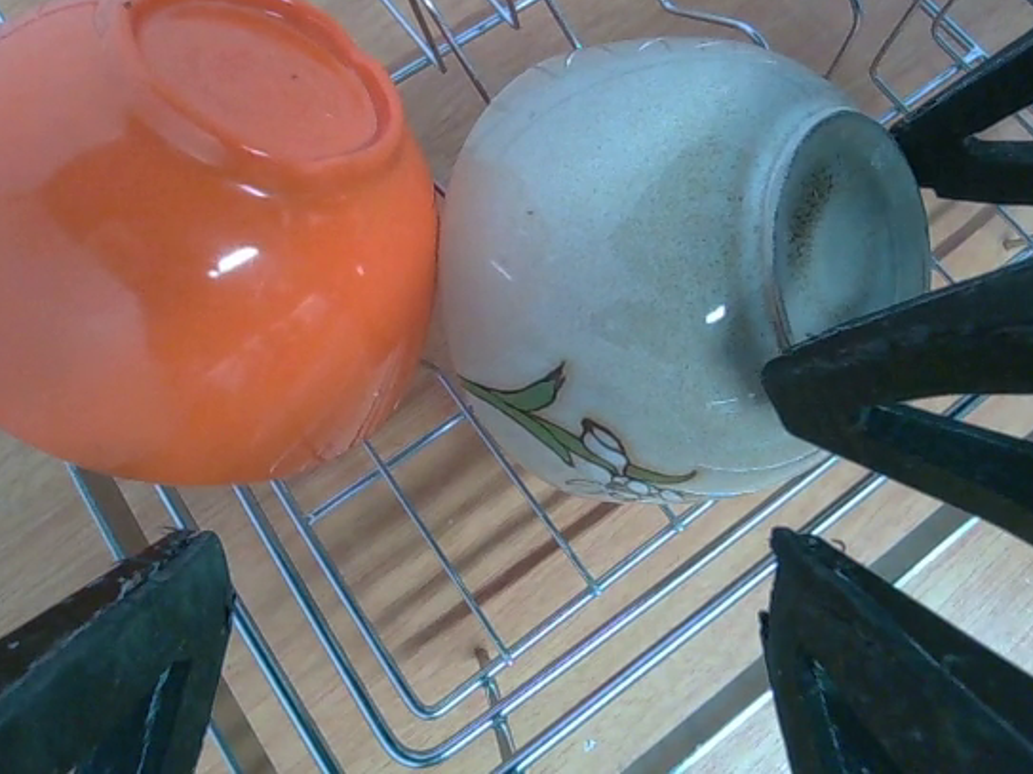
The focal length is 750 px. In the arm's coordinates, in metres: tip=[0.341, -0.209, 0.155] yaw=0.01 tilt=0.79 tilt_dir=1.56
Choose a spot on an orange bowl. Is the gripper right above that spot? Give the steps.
Orange bowl: pixel (153, 223)
Spot straight below the gripper: (484, 574)
Gap right in the picture: about -0.057 m
Gap up in the picture: about 0.054 m
Picture right, in the arm's axes = (cos(yaw), sin(yaw)) = (cos(0.01), sin(0.01)) = (1.000, 0.010)
Picture up, in the arm's axes = (-sin(yaw), cos(yaw)) = (-0.010, 1.000)
Move = gap right * picture right + gap up * picture up = -0.057 * (1.000, 0.010) + 0.054 * (-0.010, 1.000) = (-0.058, 0.053) m
Target = tip + move = (0.341, -0.209) + (-0.058, 0.053) = (0.283, -0.156) m
Length of the move = sqrt((-0.058)^2 + 0.053^2) = 0.079 m
Lined up (within 0.02 m)? 0.079 >= 0.02, so no
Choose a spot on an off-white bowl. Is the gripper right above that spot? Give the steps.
Off-white bowl: pixel (647, 261)
Spot straight below the gripper: (484, 574)
Gap right in the picture: about 0.027 m
Gap up in the picture: about 0.054 m
Picture right, in the arm's axes = (cos(yaw), sin(yaw)) = (cos(0.01), sin(0.01)) = (1.000, 0.010)
Picture up, in the arm's axes = (-sin(yaw), cos(yaw)) = (-0.010, 1.000)
Move = gap right * picture right + gap up * picture up = 0.027 * (1.000, 0.010) + 0.054 * (-0.010, 1.000) = (0.026, 0.054) m
Target = tip + move = (0.341, -0.209) + (0.026, 0.054) = (0.367, -0.155) m
Length of the move = sqrt(0.026^2 + 0.054^2) = 0.060 m
Lined up (within 0.02 m)? 0.060 >= 0.02, so no
